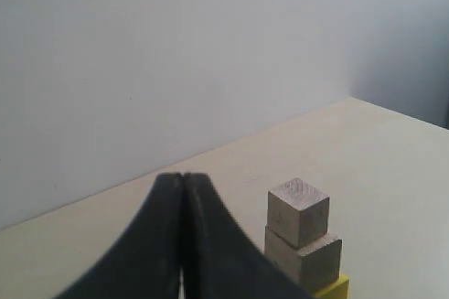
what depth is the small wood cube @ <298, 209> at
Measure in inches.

15.2 in

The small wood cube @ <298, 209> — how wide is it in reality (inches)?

2.1 in

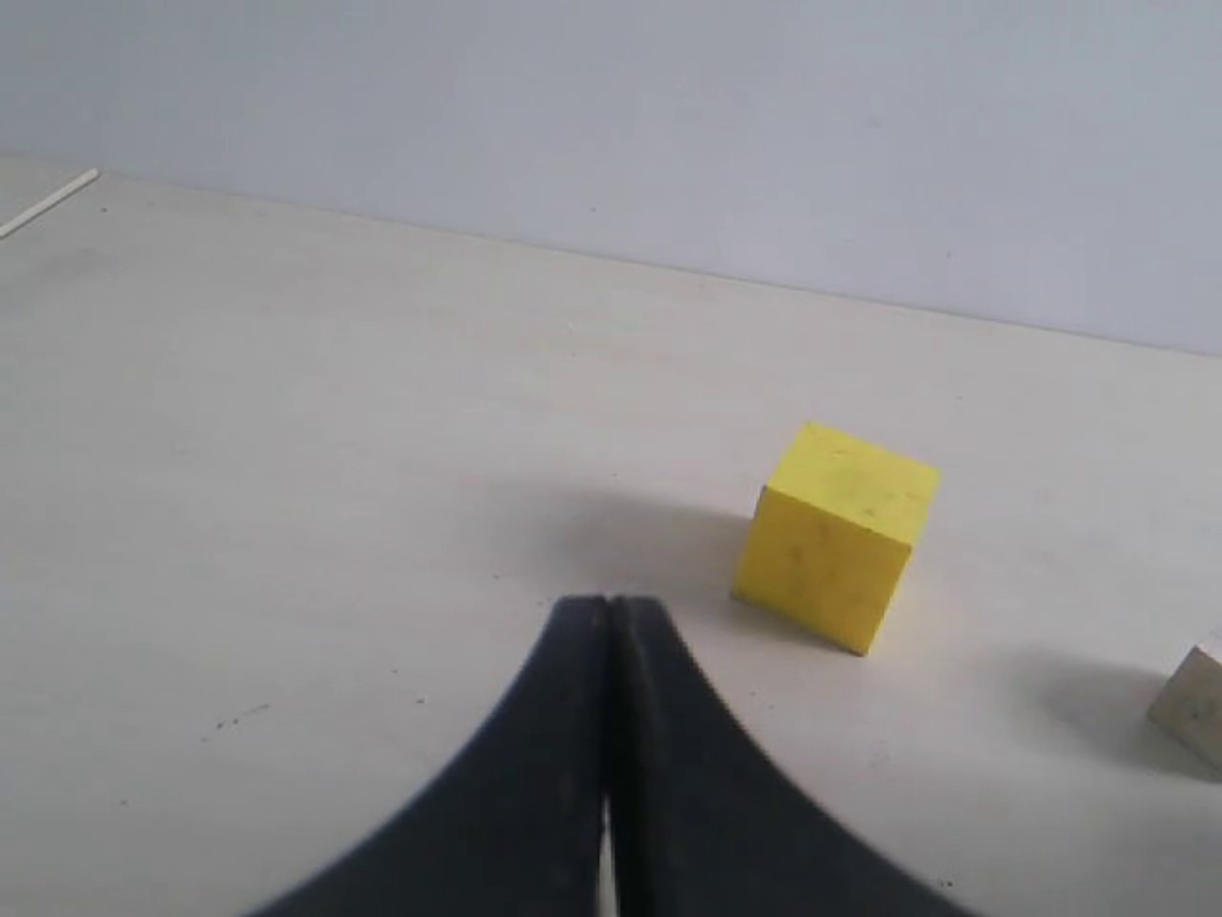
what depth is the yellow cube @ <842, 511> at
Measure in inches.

14.2 in

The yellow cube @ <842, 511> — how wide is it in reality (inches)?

2.3 in

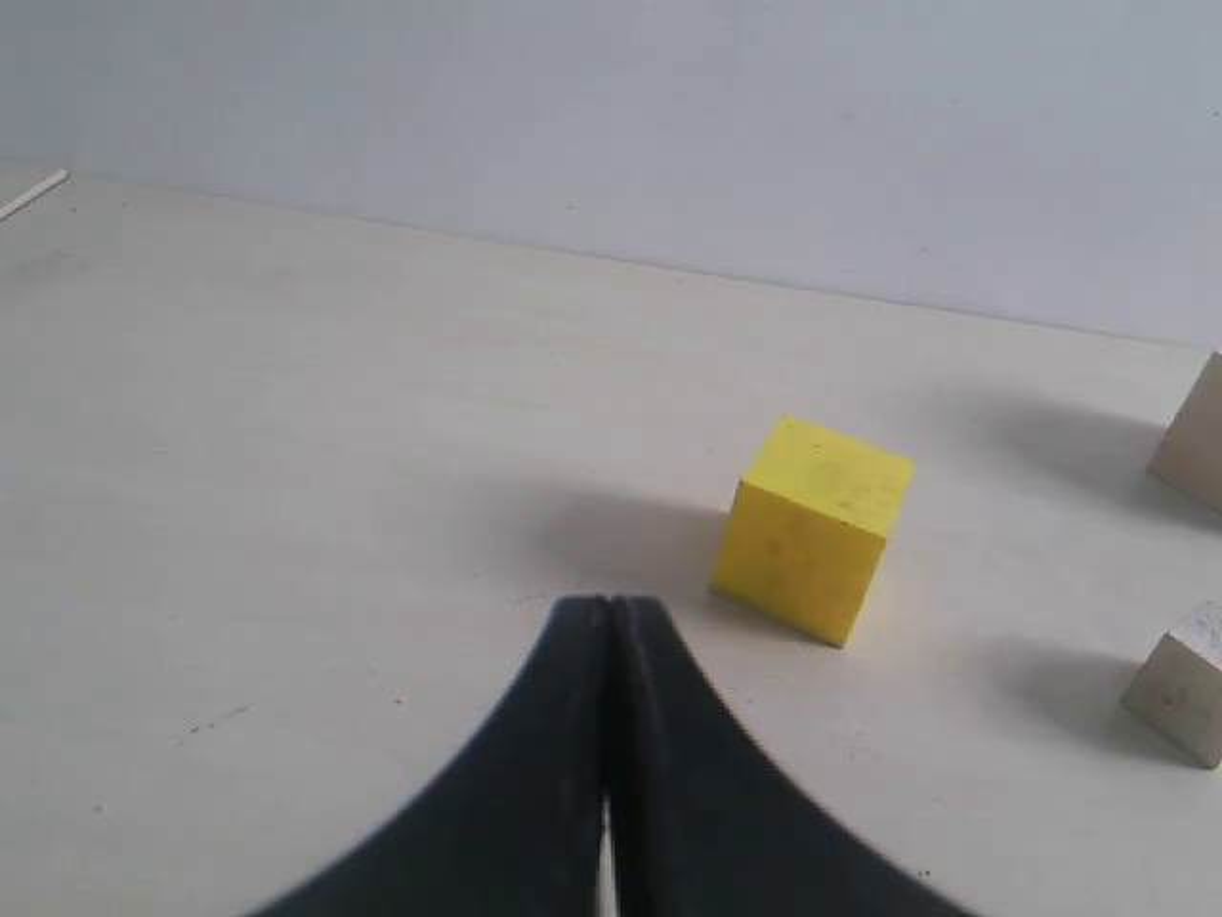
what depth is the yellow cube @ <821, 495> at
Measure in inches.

14.5 in

